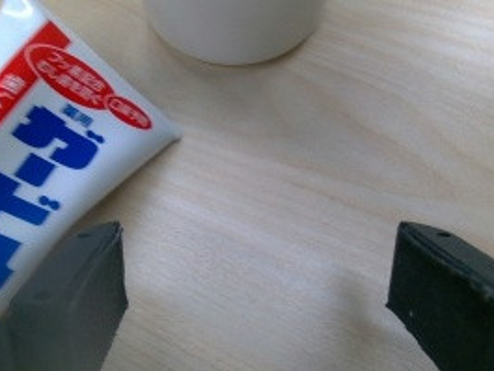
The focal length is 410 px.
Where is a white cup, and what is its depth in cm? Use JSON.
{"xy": [226, 32], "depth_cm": 13.2}
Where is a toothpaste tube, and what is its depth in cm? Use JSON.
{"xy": [60, 133], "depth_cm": 10.8}
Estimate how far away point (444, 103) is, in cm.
14.4
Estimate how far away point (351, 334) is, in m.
0.118
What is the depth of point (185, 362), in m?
0.117
